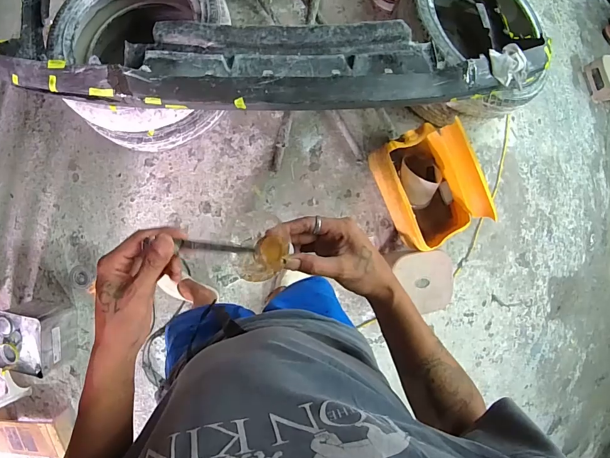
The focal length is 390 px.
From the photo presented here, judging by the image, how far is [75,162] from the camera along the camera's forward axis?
1.375m

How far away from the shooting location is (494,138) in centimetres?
161.4

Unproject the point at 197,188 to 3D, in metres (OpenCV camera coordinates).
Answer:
(-0.407, -0.154, 1.428)

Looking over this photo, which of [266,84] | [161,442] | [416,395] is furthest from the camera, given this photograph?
[266,84]

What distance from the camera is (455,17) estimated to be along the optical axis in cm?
153.6

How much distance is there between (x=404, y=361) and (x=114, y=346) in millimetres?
323

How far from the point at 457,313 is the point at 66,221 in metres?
1.700

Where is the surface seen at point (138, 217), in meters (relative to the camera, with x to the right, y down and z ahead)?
(-0.644, -0.041, 1.400)

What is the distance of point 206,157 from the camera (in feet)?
4.672

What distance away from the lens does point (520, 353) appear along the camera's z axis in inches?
63.95

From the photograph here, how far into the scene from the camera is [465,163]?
122.3 centimetres

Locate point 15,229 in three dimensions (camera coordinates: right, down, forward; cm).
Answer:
(-124.5, 2.0, 133.3)

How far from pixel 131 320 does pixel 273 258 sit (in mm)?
154

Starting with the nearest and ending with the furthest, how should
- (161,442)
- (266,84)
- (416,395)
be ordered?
(161,442) → (416,395) → (266,84)

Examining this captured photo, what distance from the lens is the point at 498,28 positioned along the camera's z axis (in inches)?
47.82

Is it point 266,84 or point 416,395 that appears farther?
point 266,84

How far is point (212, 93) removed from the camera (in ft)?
2.464

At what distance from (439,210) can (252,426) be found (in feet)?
4.369

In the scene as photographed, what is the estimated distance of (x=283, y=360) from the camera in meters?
0.367

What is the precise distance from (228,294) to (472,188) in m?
0.977

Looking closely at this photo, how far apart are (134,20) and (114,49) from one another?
0.184 meters
